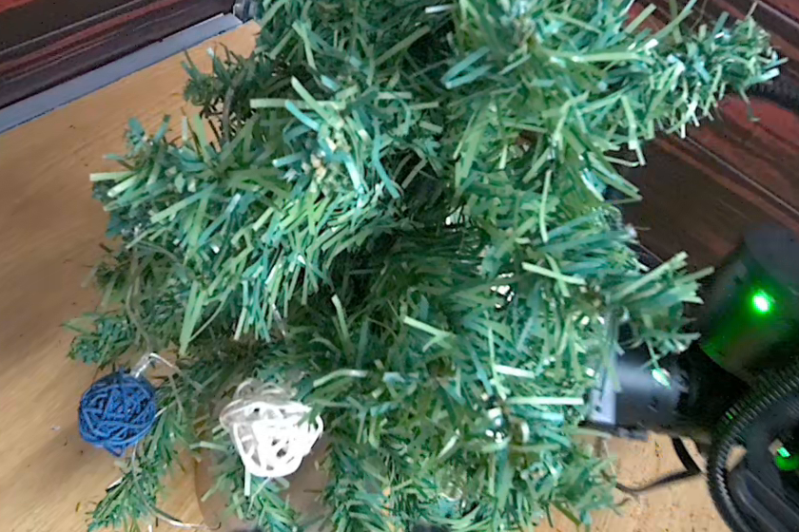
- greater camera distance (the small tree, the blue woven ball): the blue woven ball
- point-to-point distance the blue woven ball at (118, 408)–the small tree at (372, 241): 5.1 in
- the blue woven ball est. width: 1.1 in
